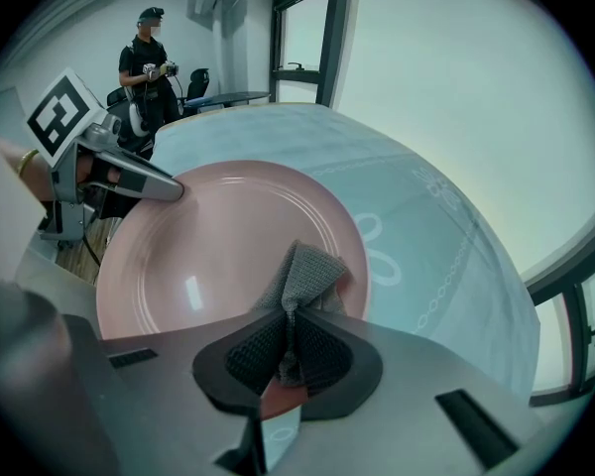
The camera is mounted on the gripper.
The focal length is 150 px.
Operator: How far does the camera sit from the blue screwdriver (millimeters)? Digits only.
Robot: blue screwdriver not found
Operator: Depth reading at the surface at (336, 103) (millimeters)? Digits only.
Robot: 867
